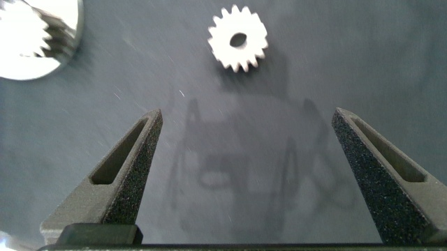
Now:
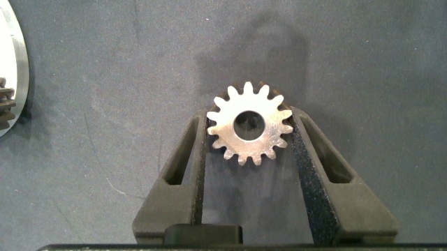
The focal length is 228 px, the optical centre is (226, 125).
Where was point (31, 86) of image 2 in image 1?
[84, 29]
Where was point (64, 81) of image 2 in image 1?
[106, 24]
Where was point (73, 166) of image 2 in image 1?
[109, 90]
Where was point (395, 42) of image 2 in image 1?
out of view
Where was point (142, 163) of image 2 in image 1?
[159, 84]
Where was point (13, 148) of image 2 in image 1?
[66, 77]
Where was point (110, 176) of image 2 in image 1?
[135, 96]
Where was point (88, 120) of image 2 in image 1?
[122, 52]
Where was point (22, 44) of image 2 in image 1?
out of view
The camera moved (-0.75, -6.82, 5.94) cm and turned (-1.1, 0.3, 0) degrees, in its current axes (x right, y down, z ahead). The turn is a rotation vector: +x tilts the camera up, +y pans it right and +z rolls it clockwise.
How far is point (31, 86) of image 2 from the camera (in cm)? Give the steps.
In image 1: (84, 29)
Lens distortion: small
With the camera's turn undone = (84, 29) rotated by (1.1, -0.3, 0) degrees = (81, 23)
Disparity in y = 23 - 86 = -63 px
Pixels from centre = 23 - 125 = -102 px
Depth = (focal length * move down - pixels from centre * move ahead) / disparity = (228 * (-6.82) - (-102) * 5.94) / (-63) = (-1554.96 - (-605.88)) / (-63) = -949.08 / (-63) = 15.1 cm
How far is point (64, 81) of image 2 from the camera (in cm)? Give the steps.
In image 1: (106, 24)
Lens distortion: small
With the camera's turn undone = (106, 24) rotated by (1.1, -0.3, 0) degrees = (103, 18)
Disparity in y = 18 - 81 = -63 px
Pixels from centre = 18 - 125 = -107 px
Depth = (focal length * move down - pixels from centre * move ahead) / disparity = (228 * (-6.82) - (-107) * 5.94) / (-63) = (-1554.96 - (-635.58)) / (-63) = -919.38 / (-63) = 14.6 cm
